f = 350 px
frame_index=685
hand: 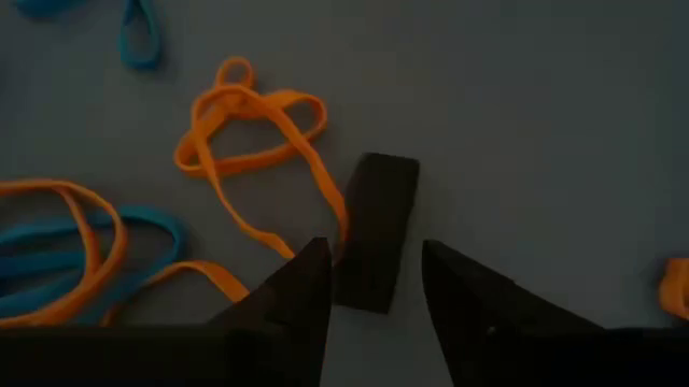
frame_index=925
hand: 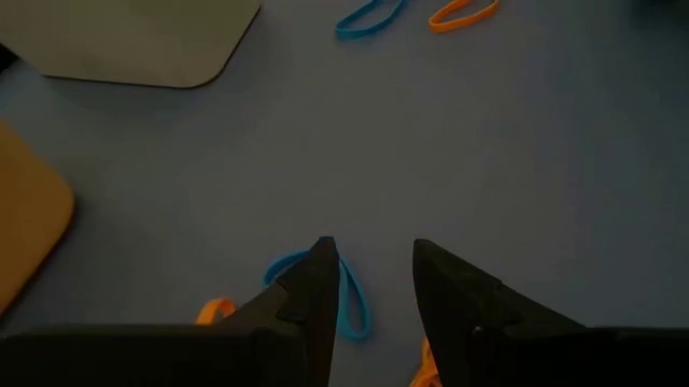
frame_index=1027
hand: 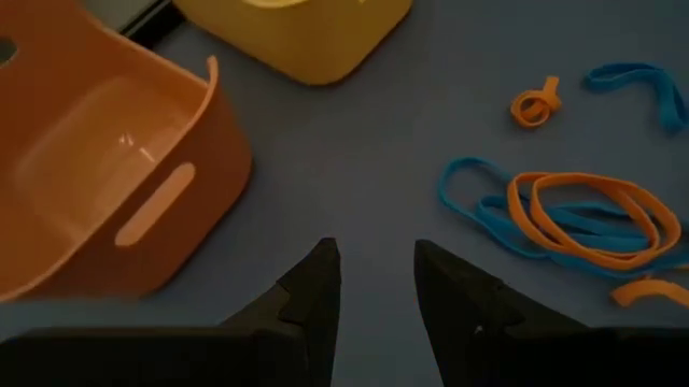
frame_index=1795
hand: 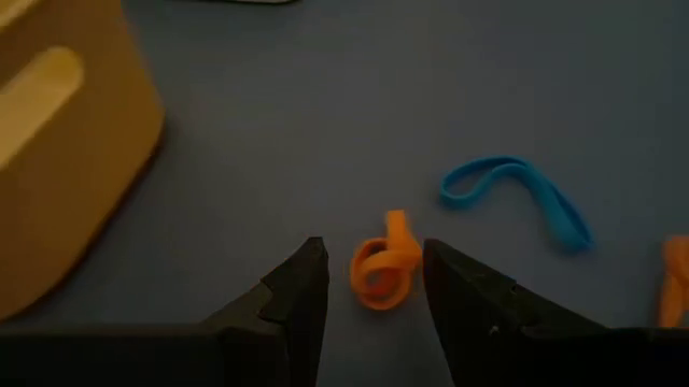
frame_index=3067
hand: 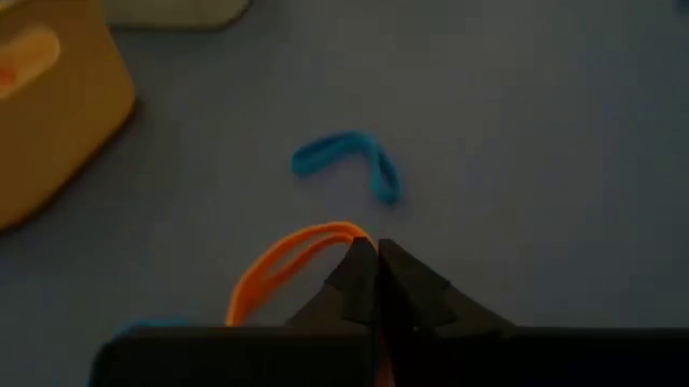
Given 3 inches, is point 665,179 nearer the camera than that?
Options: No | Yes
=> No
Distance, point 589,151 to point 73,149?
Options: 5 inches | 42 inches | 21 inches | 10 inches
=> 10 inches
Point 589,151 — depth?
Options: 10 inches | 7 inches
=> 7 inches
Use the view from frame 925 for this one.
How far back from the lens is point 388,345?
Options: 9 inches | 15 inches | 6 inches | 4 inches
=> 6 inches
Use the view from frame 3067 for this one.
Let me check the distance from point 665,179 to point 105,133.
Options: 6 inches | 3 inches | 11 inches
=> 11 inches
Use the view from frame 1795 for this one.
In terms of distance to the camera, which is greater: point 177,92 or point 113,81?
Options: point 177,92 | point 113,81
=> point 177,92
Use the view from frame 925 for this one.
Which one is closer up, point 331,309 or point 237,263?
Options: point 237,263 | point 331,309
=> point 331,309
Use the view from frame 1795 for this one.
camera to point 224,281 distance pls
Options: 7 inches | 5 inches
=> 5 inches
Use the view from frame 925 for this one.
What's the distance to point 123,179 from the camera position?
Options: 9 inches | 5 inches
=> 9 inches
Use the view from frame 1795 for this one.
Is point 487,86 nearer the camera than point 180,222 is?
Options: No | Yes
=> No
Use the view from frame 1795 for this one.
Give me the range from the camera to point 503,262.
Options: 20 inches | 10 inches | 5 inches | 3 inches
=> 5 inches
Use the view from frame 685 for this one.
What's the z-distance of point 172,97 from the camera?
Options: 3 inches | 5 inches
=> 5 inches
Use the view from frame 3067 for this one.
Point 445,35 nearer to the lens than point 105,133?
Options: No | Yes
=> No
